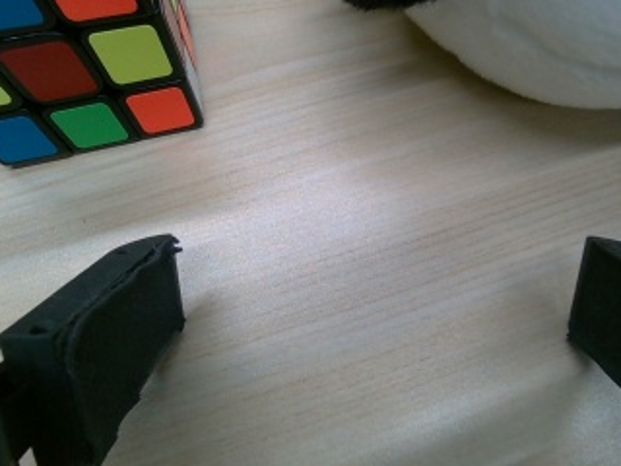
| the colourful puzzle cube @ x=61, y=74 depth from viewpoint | 10.3 centimeters |
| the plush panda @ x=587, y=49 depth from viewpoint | 7.9 centimeters |
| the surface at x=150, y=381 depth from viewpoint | 9.6 centimeters |
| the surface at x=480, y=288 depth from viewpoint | 9.9 centimeters |
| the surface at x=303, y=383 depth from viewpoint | 9.3 centimeters |
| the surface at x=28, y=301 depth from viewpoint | 10.6 centimeters |
